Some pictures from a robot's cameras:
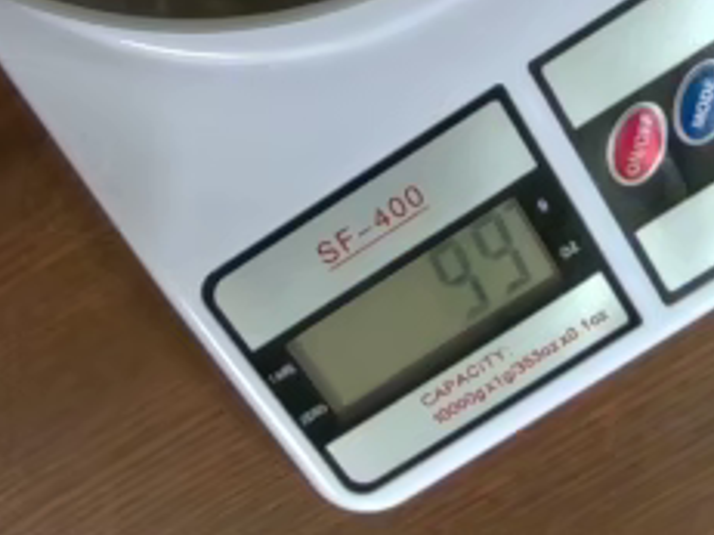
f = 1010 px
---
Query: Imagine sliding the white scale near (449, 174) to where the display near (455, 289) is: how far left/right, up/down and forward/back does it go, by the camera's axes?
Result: Right 0.1cm / down 2.1cm / forward 0.7cm.
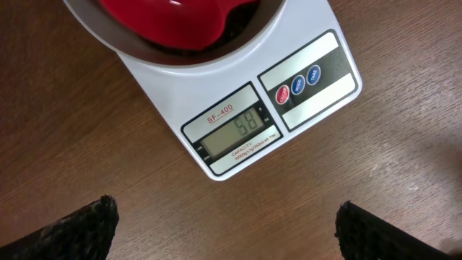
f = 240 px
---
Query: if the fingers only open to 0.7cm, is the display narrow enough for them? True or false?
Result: False.
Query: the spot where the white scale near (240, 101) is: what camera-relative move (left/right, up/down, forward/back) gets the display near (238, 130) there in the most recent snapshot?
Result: Right 0.1cm / up 2.3cm / back 0.7cm.
